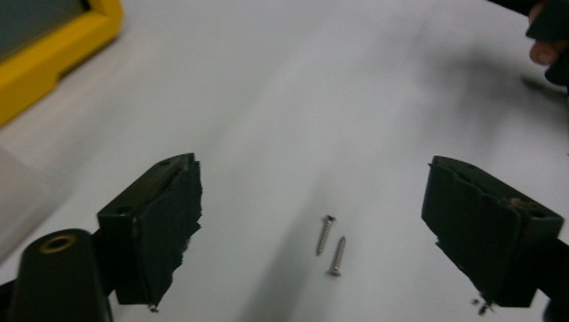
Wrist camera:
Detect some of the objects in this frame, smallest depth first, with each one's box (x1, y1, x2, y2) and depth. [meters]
1. translucent plastic container: [0, 149, 50, 262], 0.165 m
2. silver metal screw: [330, 236, 346, 276], 0.167 m
3. silver metal screw: [317, 215, 335, 256], 0.183 m
4. yellow plastic case: [0, 0, 123, 126], 0.187 m

